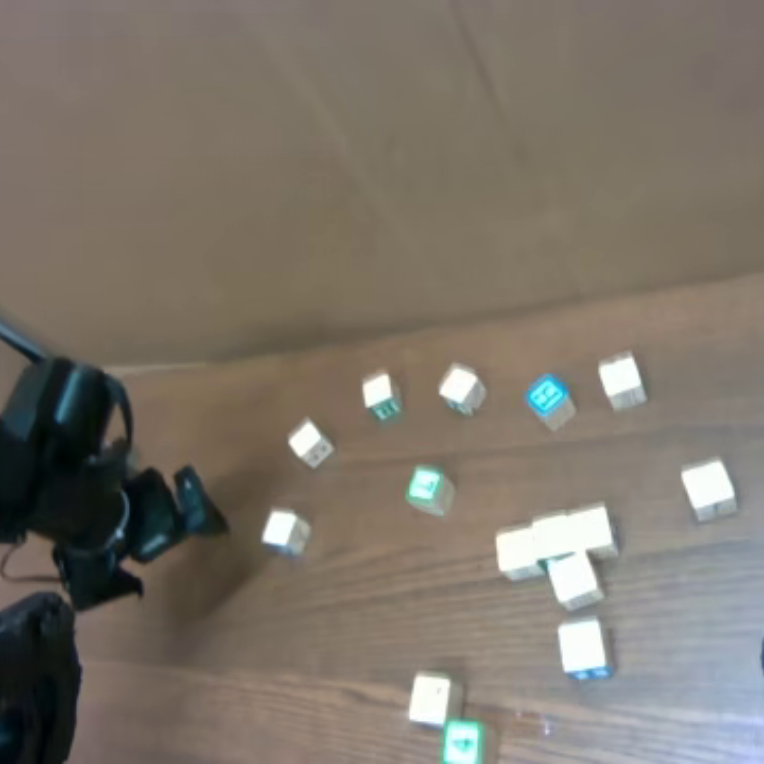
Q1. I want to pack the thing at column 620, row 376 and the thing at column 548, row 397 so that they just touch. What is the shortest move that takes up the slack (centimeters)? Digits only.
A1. 3.0

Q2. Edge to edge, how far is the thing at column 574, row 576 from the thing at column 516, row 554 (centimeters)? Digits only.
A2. 1.3

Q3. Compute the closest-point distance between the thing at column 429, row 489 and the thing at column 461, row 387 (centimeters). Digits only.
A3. 6.6

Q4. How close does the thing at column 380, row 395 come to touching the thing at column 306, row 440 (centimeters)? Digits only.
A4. 5.5

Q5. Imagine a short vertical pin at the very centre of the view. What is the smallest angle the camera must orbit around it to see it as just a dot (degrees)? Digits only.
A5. 46

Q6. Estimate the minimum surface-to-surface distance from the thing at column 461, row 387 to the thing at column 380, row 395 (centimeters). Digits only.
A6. 5.2

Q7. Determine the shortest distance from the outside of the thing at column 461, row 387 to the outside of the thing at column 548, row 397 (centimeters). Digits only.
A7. 5.9

